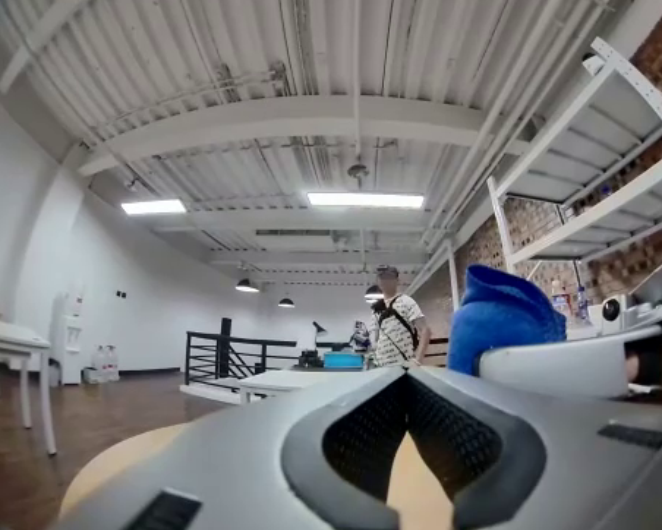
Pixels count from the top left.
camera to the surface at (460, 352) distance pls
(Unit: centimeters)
The surface at (460, 352) sits about 10.2cm away.
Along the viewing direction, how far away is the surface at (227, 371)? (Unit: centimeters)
That's 342.2cm.
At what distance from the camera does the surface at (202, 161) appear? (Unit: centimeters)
Looks like 246.2cm.
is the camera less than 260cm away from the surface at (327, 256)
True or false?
False
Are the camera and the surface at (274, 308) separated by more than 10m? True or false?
False
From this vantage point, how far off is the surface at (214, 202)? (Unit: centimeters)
Approximately 326.5cm.
